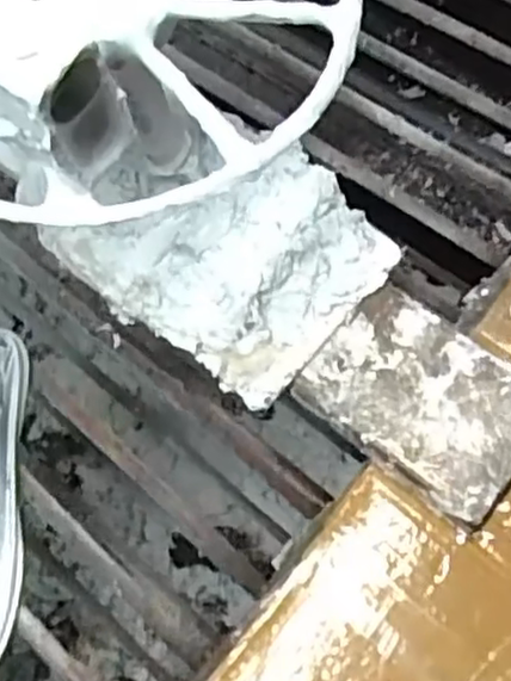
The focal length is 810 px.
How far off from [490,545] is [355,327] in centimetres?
17.6

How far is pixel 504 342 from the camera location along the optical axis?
0.618m

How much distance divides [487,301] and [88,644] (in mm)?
833

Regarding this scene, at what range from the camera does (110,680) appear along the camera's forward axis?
1.166 m

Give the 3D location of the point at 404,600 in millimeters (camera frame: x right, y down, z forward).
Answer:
(100, 171, 561)

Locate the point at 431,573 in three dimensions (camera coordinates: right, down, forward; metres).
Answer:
(0.120, 0.155, 0.566)

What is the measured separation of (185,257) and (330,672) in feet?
0.973

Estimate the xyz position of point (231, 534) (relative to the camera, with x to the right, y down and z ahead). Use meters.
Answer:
(-0.034, 0.272, 1.194)

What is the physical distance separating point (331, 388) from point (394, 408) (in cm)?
4.7

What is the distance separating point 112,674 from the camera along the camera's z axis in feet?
3.877

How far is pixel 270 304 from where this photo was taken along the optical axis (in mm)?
593

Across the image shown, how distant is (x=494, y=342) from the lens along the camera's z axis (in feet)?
2.027

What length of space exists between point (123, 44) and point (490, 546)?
405 mm

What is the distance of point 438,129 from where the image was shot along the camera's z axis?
45.70 inches

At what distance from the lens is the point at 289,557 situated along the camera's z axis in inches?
23.77

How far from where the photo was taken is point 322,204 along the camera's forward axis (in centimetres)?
59.9

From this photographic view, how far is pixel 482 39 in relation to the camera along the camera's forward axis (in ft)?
2.502

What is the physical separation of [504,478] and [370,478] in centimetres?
9.3
